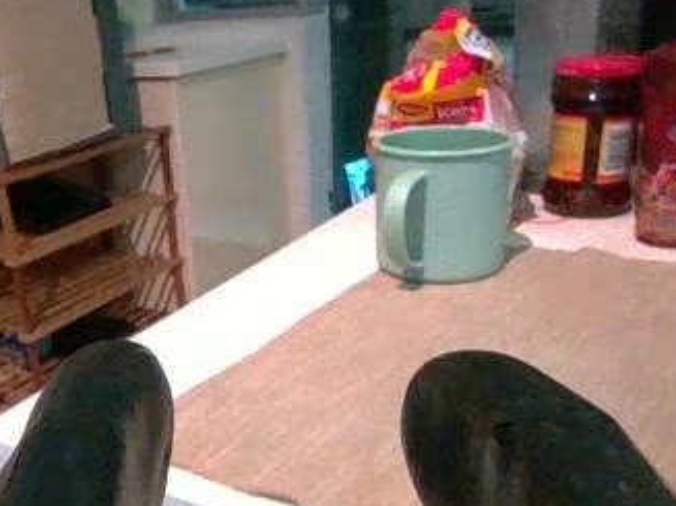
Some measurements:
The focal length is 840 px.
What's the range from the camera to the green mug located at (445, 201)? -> About 47.8 cm from the camera.
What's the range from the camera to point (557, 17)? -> About 63.3 cm from the camera.
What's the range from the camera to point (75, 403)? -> About 7.8 cm from the camera.
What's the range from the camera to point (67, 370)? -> About 9.1 cm from the camera.
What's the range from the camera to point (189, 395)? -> About 37.3 cm from the camera.
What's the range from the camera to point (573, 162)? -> About 59.5 cm from the camera.
